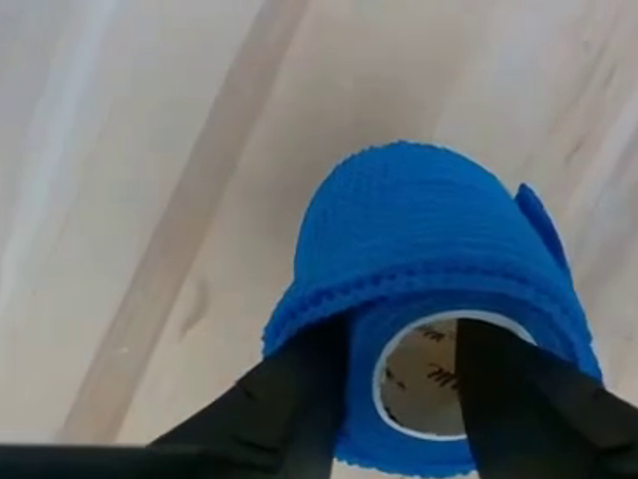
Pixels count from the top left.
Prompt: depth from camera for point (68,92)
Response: 14.6 cm

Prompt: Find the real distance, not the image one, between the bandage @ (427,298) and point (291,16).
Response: 8.9 cm

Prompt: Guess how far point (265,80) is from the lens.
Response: 14.7 cm

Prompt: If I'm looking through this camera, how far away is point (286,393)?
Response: 7.2 cm

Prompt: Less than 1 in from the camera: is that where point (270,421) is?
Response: no

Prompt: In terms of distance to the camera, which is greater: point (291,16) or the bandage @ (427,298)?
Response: point (291,16)

